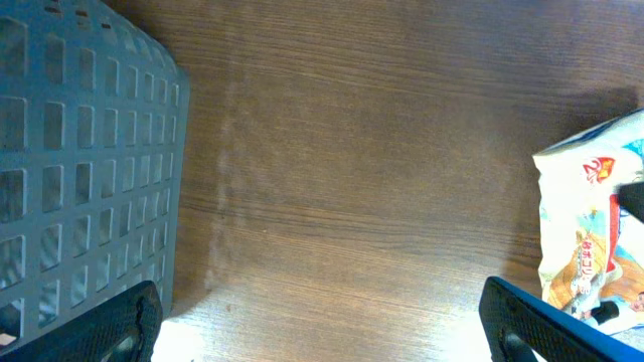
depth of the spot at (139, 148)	27 centimeters.
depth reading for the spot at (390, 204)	36 centimeters.
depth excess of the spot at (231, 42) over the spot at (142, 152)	8 centimeters.
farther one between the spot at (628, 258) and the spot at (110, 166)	The spot at (628, 258).
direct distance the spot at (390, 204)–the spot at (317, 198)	8 centimeters.
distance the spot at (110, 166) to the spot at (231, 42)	20 centimeters.
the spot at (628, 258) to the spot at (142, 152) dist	44 centimeters.
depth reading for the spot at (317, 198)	37 centimeters.
